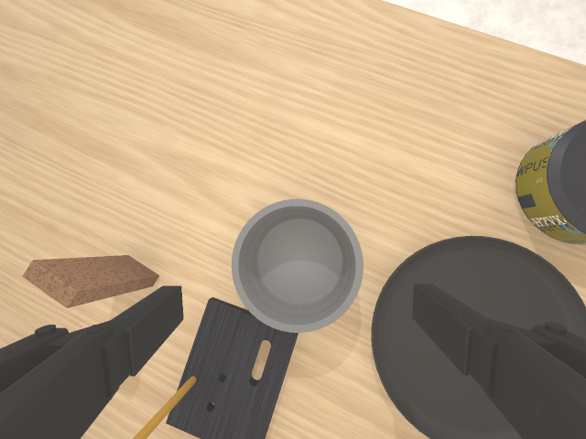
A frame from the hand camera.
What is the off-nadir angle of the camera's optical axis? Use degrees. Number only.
8

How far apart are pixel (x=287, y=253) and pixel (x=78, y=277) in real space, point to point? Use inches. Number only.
5.3

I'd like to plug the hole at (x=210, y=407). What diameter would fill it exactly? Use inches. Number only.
0.3

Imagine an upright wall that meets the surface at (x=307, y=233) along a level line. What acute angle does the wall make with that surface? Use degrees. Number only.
90

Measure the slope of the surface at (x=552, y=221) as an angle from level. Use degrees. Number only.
90

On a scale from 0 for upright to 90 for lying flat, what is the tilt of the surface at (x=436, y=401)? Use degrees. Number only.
90

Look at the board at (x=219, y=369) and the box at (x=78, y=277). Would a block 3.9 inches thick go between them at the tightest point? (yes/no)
No

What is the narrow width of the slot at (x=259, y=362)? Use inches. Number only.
0.3

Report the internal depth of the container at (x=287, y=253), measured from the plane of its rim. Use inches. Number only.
1.5

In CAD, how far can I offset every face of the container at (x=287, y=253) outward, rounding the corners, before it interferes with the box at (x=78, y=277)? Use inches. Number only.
2.9

